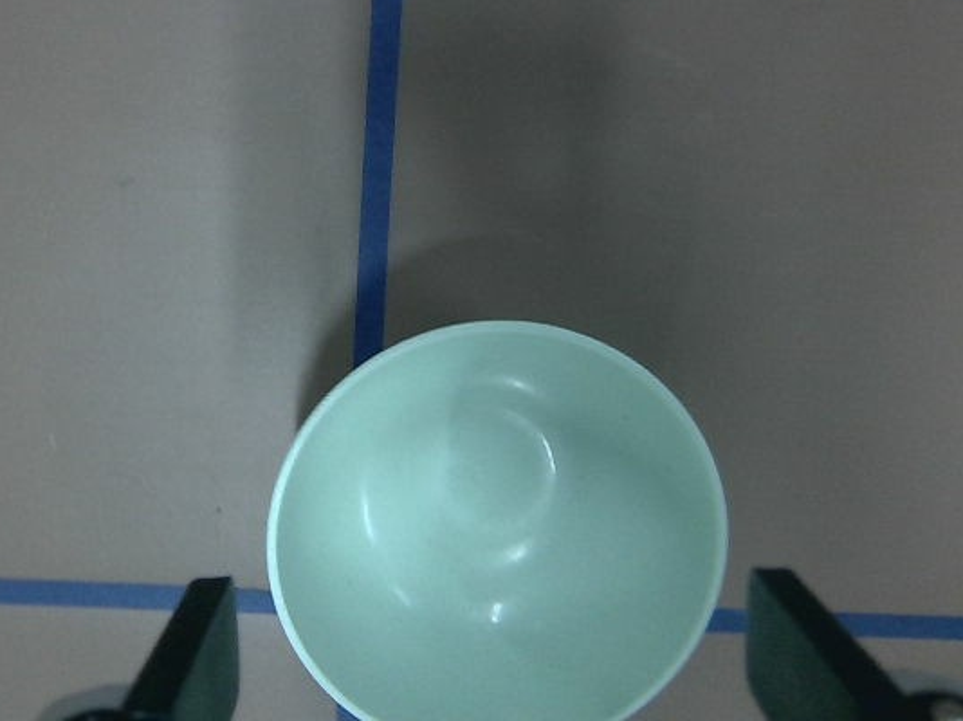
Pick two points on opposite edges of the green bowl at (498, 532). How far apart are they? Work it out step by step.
Real span ≈ 13.4 cm
Edge pixels: (269, 520), (725, 520)
Apparent span = 725 - 269 = 456 px
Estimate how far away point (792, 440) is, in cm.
30.5
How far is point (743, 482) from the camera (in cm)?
30.7
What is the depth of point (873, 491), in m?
0.31
